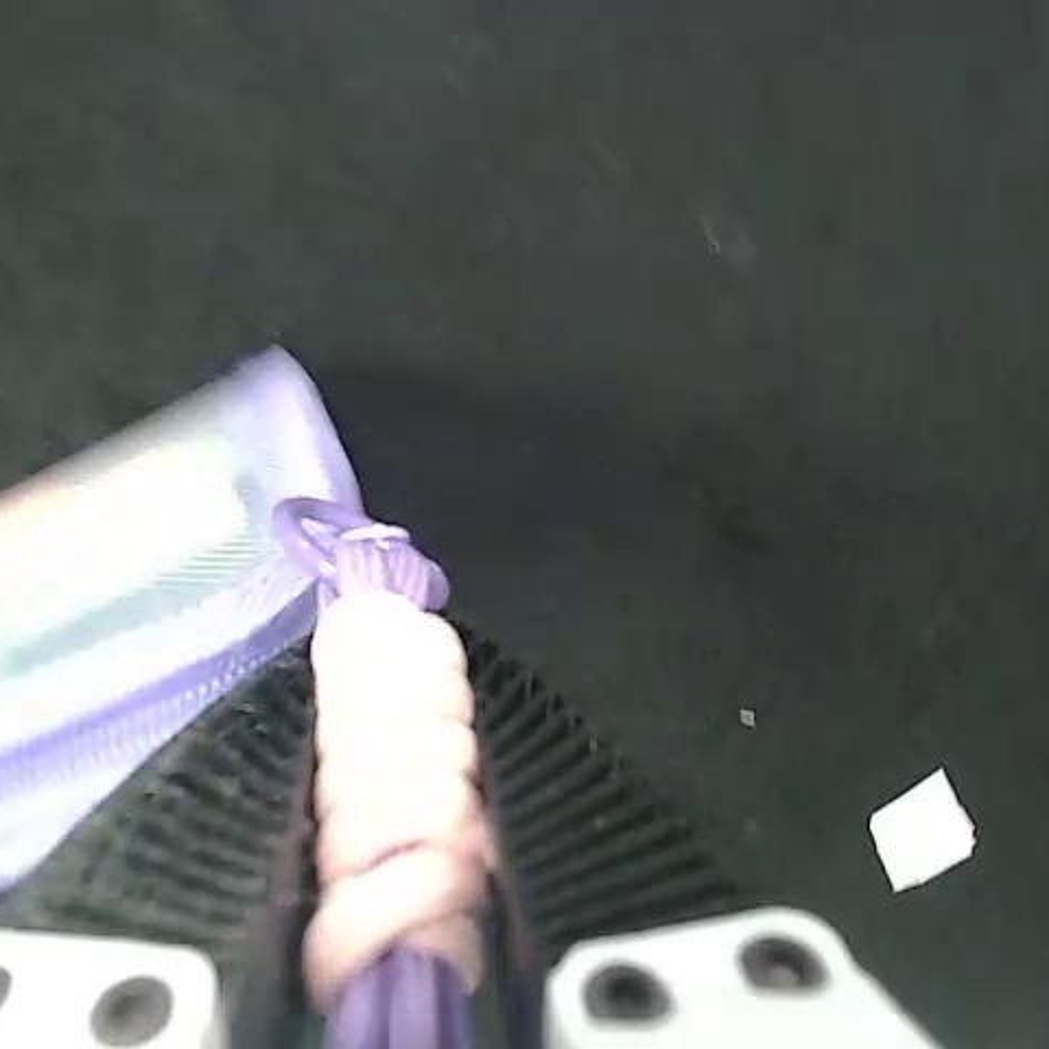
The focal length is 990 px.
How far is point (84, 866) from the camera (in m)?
0.089
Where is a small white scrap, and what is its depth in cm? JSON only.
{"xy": [923, 831], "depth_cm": 26.0}
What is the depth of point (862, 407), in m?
0.242
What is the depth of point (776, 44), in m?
0.228
